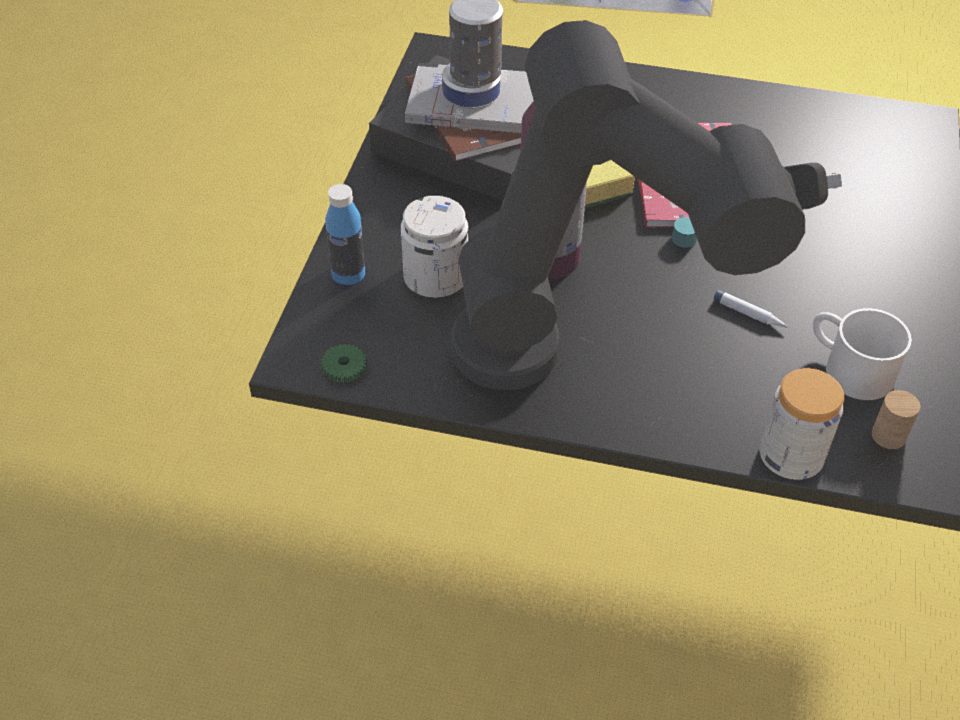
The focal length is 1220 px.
the can at (475, 41) / the mug at (870, 341) distance:
0.67 m
depth at the bottle at (344, 236):
1.58 m
the spot at (372, 637) distance from lens:
2.09 m
range to the mug at (870, 341):
1.56 m
true distance the cap at (684, 233) to the bottle at (344, 236):
0.47 m
the spot at (310, 220) or the can at (475, 41) farther away:
the spot at (310, 220)
